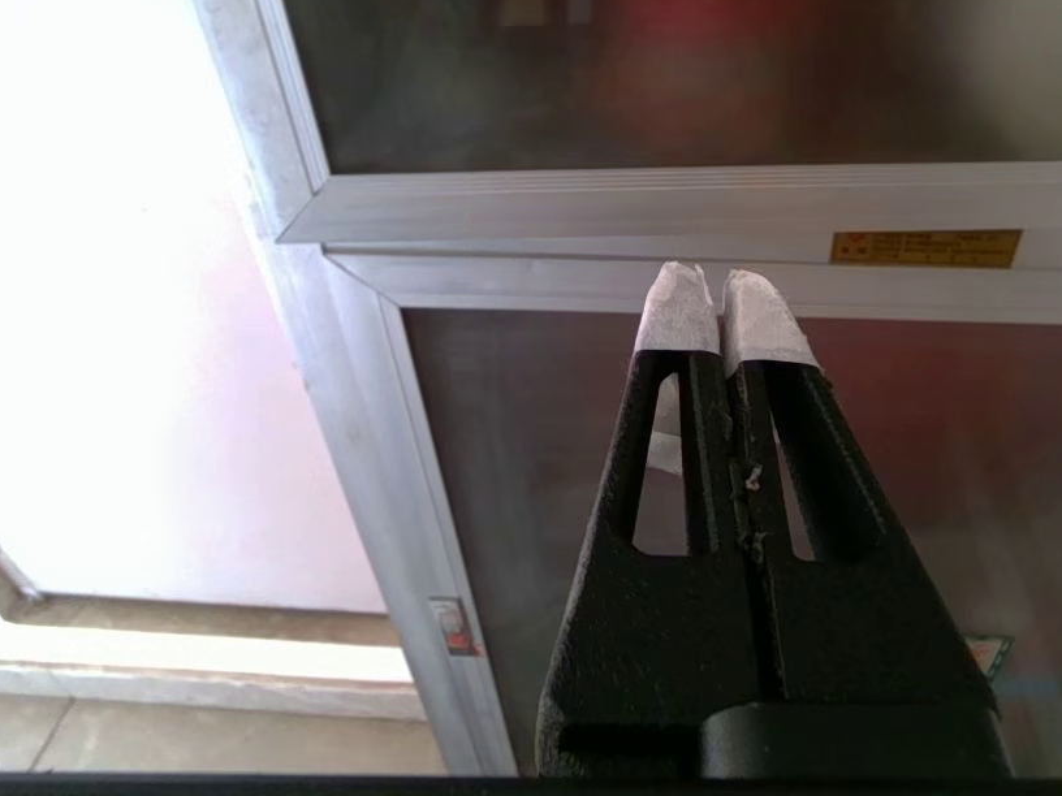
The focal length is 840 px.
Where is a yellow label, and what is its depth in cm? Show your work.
Pixel: (897, 247)
Edge pixels: (832, 251), (1016, 248)
Span in pixels = √((1016 - 832)² + (251 - 248)²) = 184 px
True span ≈ 8.4 cm
Depth = focal length × true span / span in pixels = 840 × 8.4 / 184 = 38.3 cm
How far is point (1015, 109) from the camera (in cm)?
35.1
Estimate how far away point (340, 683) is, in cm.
110.3
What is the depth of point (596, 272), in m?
0.421
